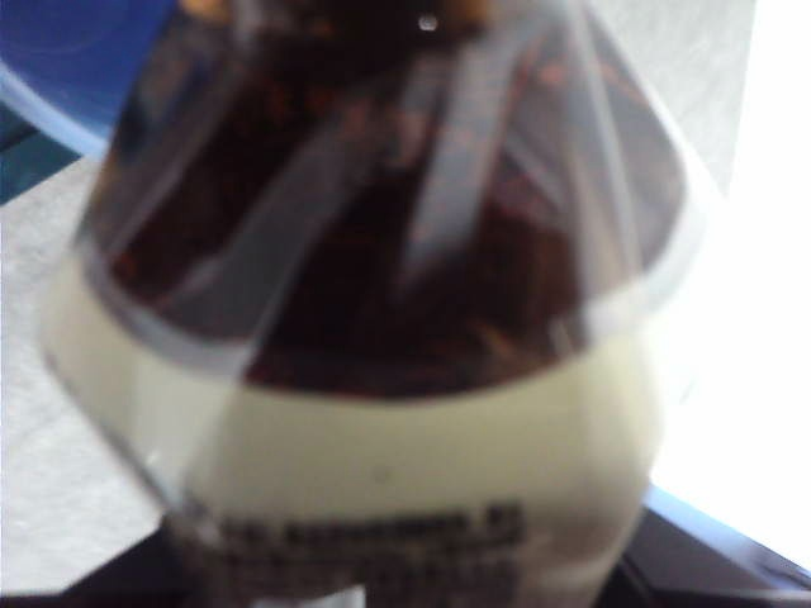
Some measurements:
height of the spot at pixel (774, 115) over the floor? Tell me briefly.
It's 3.7 cm up.

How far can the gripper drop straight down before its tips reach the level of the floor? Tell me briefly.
The tips are 13.7 cm up.

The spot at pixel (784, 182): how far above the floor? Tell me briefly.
It's 5.7 cm up.

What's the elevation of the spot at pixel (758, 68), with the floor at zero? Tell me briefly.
Its height is 1.5 cm.

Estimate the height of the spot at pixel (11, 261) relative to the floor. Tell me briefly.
It's 0.0 cm up.

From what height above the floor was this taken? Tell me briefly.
The camera is at 20.3 cm.

